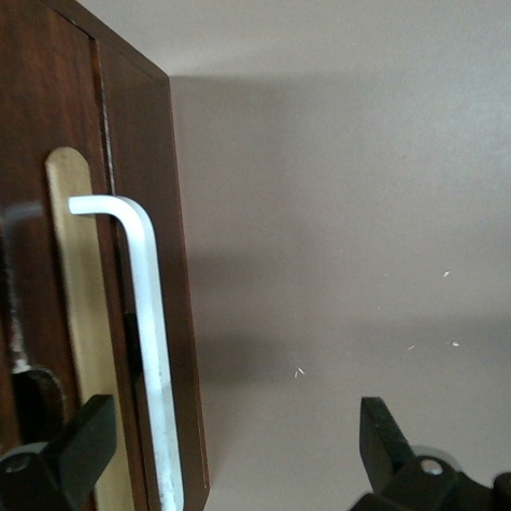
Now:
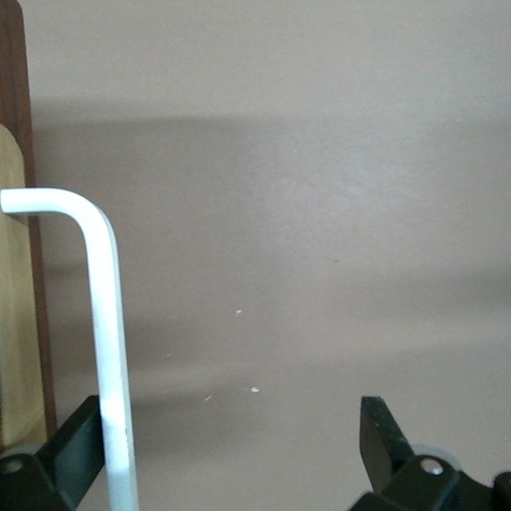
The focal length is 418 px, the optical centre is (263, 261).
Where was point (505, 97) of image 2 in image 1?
out of view
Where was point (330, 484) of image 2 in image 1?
out of view
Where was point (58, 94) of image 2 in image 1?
[294, 70]
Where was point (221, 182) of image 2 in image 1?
[440, 151]
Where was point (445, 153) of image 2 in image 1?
out of view
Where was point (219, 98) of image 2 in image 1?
[446, 67]
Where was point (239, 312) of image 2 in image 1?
[447, 274]
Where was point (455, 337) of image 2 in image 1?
out of view
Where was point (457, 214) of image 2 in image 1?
out of view
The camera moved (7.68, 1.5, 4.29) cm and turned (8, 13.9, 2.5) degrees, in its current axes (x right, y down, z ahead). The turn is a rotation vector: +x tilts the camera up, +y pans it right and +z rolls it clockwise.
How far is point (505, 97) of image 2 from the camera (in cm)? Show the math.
In image 1: out of view, so can't triangulate
Estimated depth ≈ 30.6 cm
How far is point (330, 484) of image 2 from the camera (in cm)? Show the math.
In image 1: out of view, so can't triangulate
Estimated depth ≈ 29.5 cm
